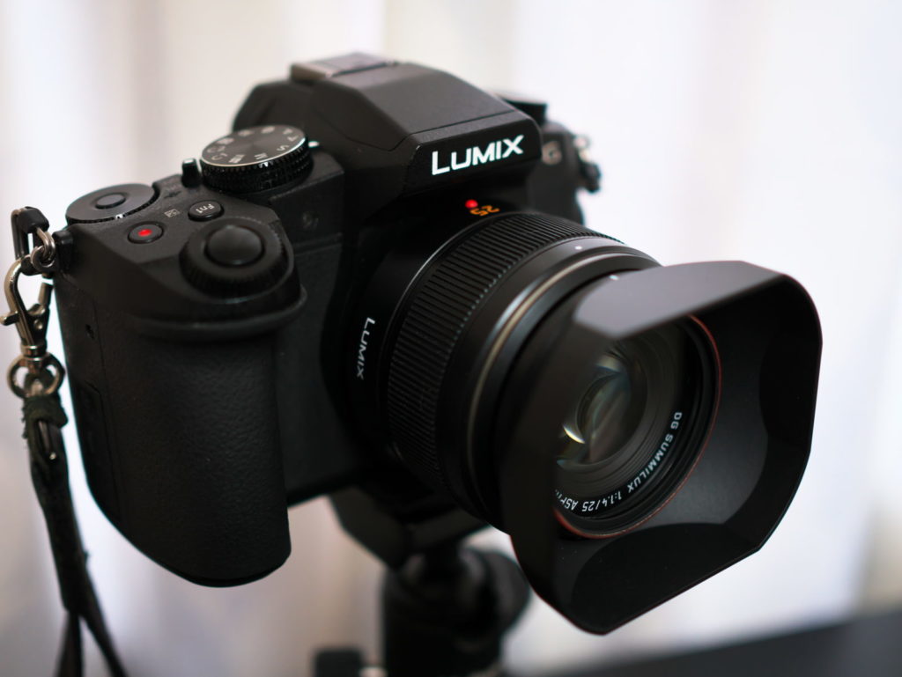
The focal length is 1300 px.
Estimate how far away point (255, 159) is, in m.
0.273
